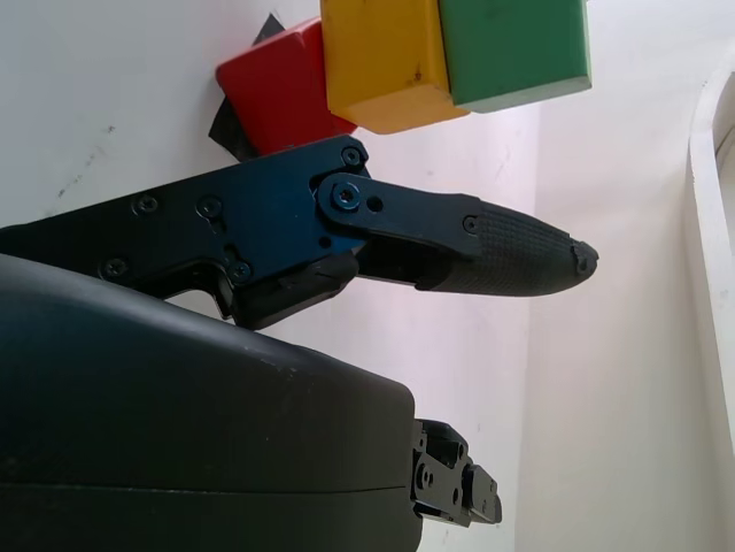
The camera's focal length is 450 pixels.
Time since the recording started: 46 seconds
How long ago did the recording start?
The recording started 46 seconds ago.
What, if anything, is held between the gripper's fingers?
Nothing appears to be held between the gripper's fingers.
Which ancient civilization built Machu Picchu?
The Inca
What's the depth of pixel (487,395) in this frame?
0.480 metres.
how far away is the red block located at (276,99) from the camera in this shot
0.186 metres.
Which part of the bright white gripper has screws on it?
The gripper is dark, not white; its finger has screws.
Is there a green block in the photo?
Yes, there is.
